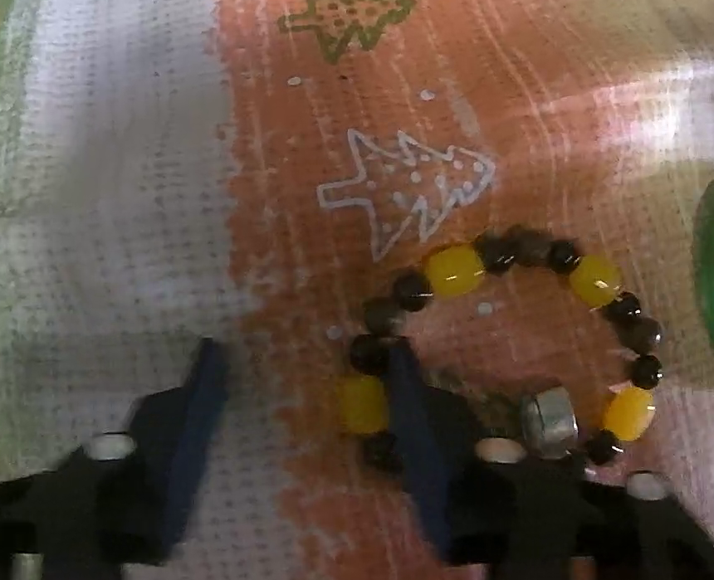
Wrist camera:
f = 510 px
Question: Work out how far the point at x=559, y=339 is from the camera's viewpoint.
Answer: Around 0.125 meters

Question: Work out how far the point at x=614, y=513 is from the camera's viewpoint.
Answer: Around 0.070 meters

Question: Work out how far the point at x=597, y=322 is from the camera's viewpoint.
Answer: Around 0.126 meters

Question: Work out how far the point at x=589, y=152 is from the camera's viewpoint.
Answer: Around 0.123 meters

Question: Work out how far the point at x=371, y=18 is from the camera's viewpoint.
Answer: Around 0.139 meters

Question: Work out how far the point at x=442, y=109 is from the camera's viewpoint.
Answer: Around 0.125 meters

